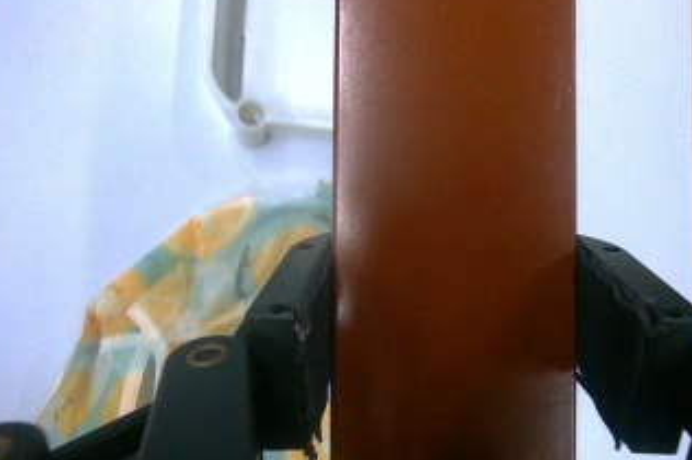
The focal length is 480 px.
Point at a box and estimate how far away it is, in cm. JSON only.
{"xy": [456, 250], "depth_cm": 8.9}
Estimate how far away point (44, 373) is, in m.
0.234
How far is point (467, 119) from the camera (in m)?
0.090
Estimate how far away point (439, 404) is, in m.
0.088
